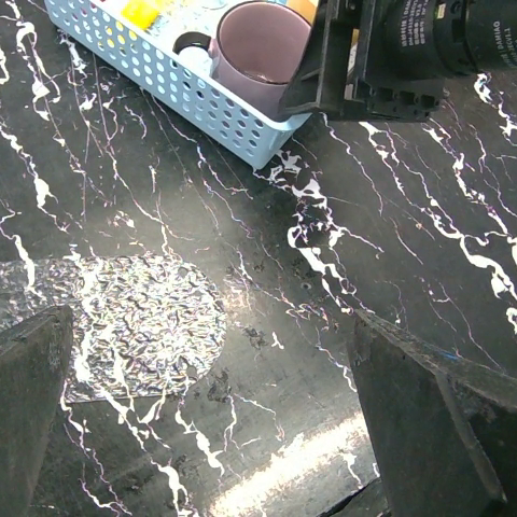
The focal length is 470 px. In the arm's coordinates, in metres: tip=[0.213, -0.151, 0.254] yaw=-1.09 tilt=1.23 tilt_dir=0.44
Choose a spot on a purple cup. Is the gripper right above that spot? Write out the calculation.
Purple cup: at (256, 45)
Where the gripper would land: (176, 388)
Gap right in the image ≈ 0.053 m
Gap up in the image ≈ 0.264 m
Image right, in the arm's axes = (cos(yaw), sin(yaw)) = (cos(-1.09), sin(-1.09)) = (0.462, -0.887)
Image up, in the arm's axes = (-sin(yaw), cos(yaw)) = (0.887, 0.462)
Move = gap right × image right + gap up × image up = 0.053 × (0.462, -0.887) + 0.264 × (0.887, 0.462) = (0.259, 0.075) m
Goal = tip + move = (0.213, -0.151) + (0.259, 0.075) = (0.472, -0.076) m
Length of the move = √(0.259² + 0.075²) = 0.270 m
Lined up (within 0.02 m)? 0.270 ≥ 0.02, so no
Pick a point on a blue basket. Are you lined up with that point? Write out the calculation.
Blue basket: at (184, 88)
Where the gripper would land: (176, 388)
Gap right in the image ≈ -0.003 m
Gap up in the image ≈ 0.249 m
Image right, in the arm's axes = (cos(yaw), sin(yaw)) = (cos(-1.09), sin(-1.09)) = (0.462, -0.887)
Image up, in the arm's axes = (-sin(yaw), cos(yaw)) = (0.887, 0.462)
Move = gap right × image right + gap up × image up = -0.003 × (0.462, -0.887) + 0.249 × (0.887, 0.462) = (0.219, 0.118) m
Goal = tip + move = (0.213, -0.151) + (0.219, 0.118) = (0.432, -0.033) m
Length of the move = √(0.219² + 0.118²) = 0.249 m
Lined up (within 0.02 m)? 0.249 ≥ 0.02, so no
